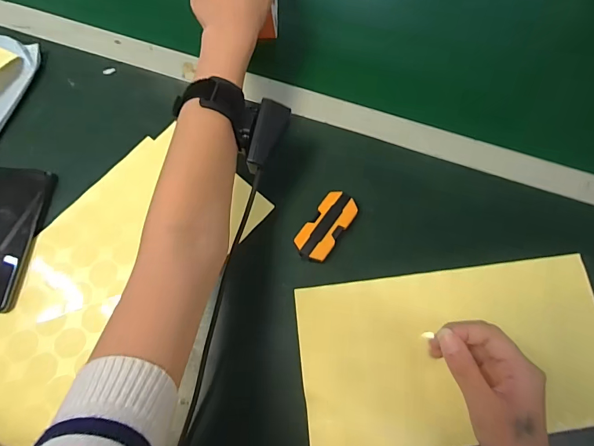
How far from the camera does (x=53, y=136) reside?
1.565ft

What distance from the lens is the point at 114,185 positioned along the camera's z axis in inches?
17.49

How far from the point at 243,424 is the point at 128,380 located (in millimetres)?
184

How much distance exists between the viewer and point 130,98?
0.49m

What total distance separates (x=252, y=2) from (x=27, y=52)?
31.3 centimetres

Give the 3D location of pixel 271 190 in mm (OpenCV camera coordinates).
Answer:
(-27, -37, 424)

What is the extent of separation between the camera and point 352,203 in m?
0.40

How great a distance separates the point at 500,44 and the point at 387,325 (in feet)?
1.99

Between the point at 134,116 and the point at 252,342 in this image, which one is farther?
the point at 134,116

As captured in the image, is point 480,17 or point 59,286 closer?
point 59,286

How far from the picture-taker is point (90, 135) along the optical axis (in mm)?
480

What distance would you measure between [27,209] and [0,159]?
0.08 metres

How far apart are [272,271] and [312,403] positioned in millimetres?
138

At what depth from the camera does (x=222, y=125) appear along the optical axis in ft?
1.10

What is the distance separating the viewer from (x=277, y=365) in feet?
1.24

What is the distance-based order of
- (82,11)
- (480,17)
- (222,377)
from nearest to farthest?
(222,377) < (480,17) < (82,11)

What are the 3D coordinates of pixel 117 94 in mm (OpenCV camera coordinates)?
(-226, -163, 489)

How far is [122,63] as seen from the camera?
19.60 inches

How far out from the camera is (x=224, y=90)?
341 millimetres

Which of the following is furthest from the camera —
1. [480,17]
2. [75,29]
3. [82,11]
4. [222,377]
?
[82,11]

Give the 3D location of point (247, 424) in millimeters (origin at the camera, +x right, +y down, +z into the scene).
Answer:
(-47, 195, 359)

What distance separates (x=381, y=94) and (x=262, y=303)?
590mm
